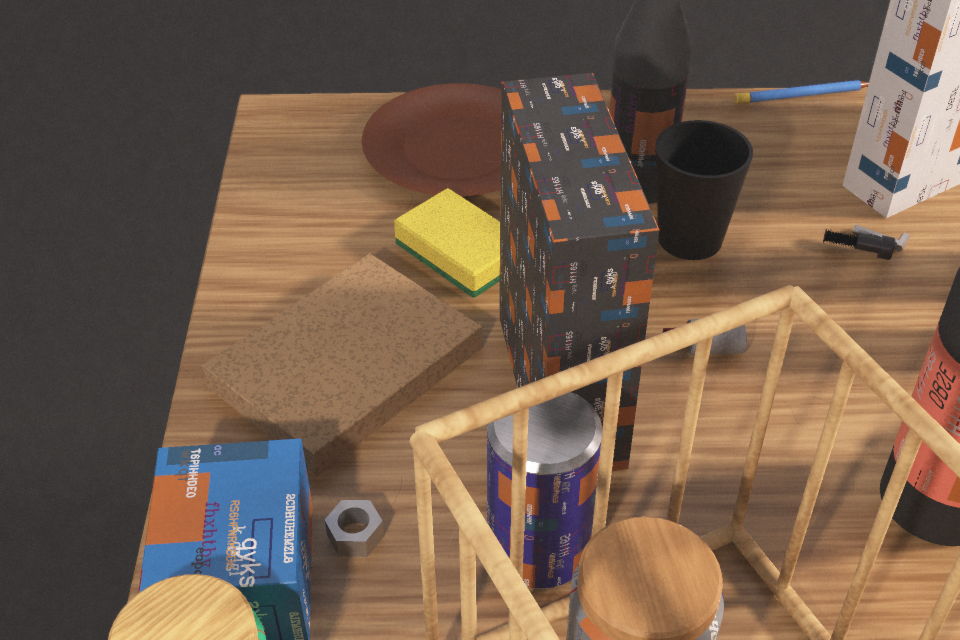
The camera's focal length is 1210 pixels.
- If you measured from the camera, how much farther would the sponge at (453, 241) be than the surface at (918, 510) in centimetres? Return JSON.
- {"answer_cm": 18.5}
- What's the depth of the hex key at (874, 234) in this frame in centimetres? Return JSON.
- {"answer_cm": 98.4}
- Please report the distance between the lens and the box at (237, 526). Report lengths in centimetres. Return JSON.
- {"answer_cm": 70.4}
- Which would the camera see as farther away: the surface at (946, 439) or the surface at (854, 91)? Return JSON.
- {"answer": "surface at (854, 91)"}
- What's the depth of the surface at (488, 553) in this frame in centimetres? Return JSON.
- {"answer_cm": 51.1}
